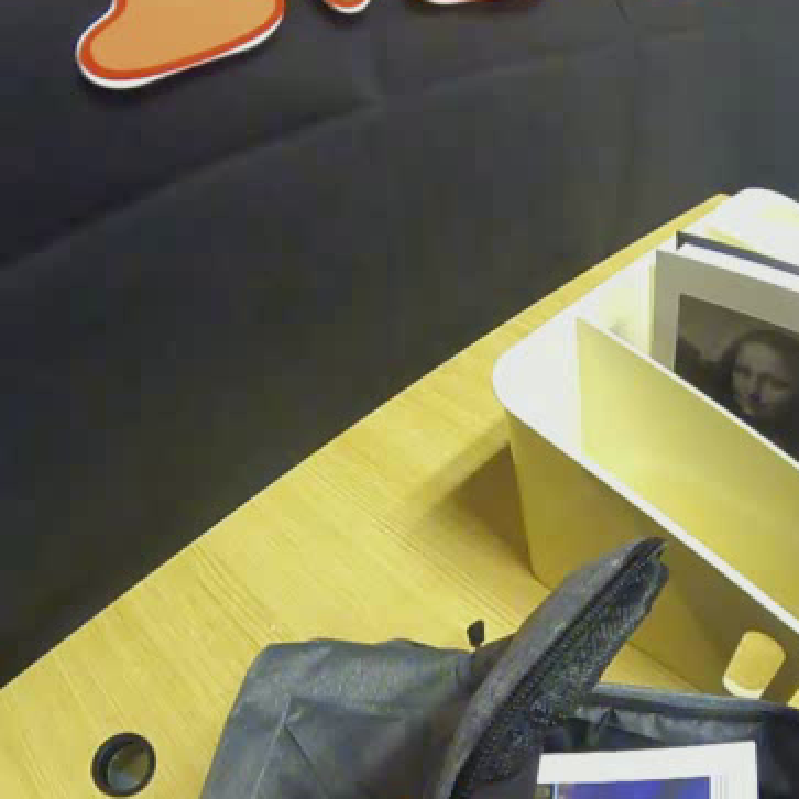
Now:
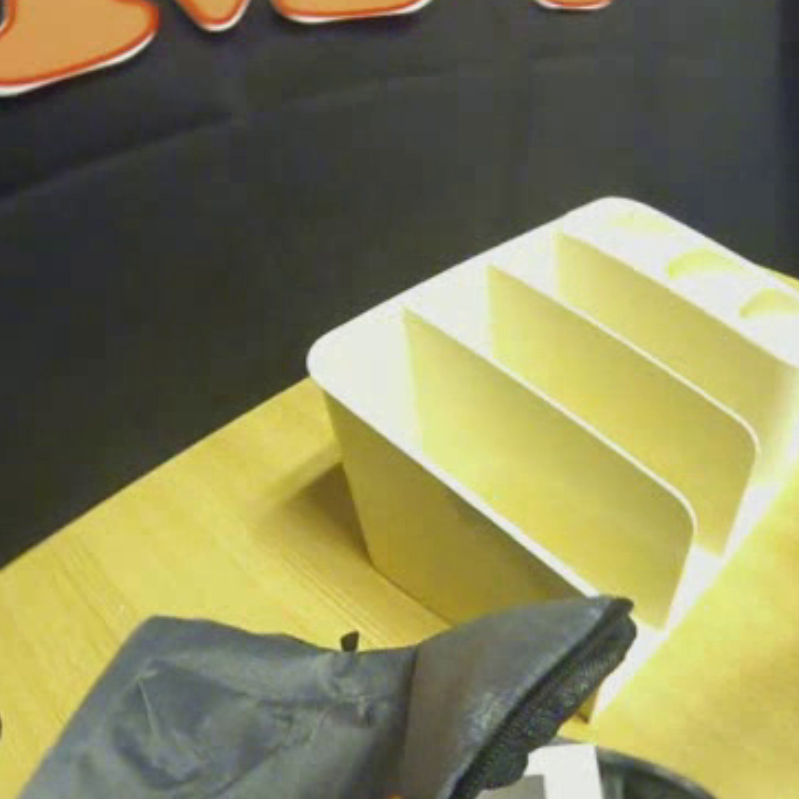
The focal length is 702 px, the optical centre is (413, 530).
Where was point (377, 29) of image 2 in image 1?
[505, 10]
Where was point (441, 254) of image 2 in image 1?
[577, 246]
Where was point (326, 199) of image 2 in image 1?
[461, 189]
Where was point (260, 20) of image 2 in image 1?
[392, 2]
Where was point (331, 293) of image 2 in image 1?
[466, 289]
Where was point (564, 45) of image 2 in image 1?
[676, 24]
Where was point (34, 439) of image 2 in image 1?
[168, 456]
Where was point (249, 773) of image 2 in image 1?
out of view
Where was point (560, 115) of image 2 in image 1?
[673, 94]
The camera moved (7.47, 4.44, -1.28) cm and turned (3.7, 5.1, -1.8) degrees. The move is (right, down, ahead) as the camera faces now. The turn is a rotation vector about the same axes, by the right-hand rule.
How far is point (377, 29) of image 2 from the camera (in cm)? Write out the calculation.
In image 1: (505, 10)
Lens distortion: too large to triangulate
Depth by eye ≈ 43.3 cm
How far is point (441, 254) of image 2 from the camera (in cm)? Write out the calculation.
In image 1: (577, 246)
Lens distortion: too large to triangulate
Depth by eye ≈ 69.2 cm
